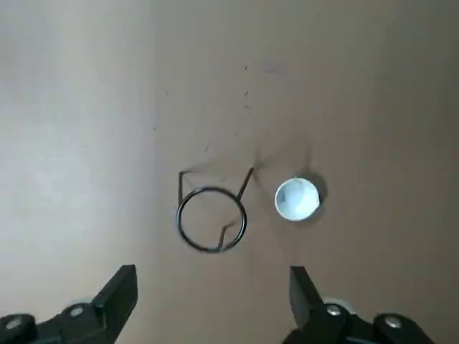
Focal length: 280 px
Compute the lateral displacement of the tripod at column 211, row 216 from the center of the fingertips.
Left: 2.2cm
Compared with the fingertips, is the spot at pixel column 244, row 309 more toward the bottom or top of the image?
Bottom
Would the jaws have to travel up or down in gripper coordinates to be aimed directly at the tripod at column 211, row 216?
Down
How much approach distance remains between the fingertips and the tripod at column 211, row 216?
28.9cm
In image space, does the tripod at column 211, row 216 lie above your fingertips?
Yes
